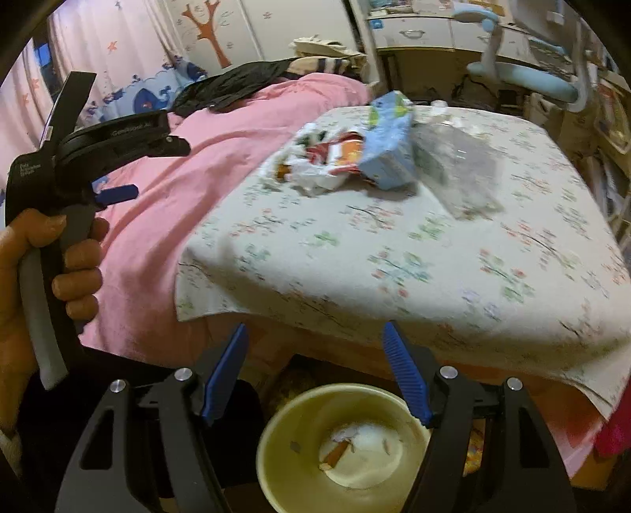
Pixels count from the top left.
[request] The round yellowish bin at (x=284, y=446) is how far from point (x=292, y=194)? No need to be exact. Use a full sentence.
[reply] The round yellowish bin at (x=284, y=446) lies at a distance from point (x=292, y=194) of about 14 inches.
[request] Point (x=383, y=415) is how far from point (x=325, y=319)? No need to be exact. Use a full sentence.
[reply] Point (x=383, y=415) lies at a distance from point (x=325, y=319) of about 14 inches.
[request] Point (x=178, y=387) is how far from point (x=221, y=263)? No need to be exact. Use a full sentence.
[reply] Point (x=178, y=387) lies at a distance from point (x=221, y=263) of about 7 inches.
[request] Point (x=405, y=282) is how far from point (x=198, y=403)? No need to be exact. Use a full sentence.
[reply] Point (x=405, y=282) lies at a distance from point (x=198, y=403) of about 5 inches.
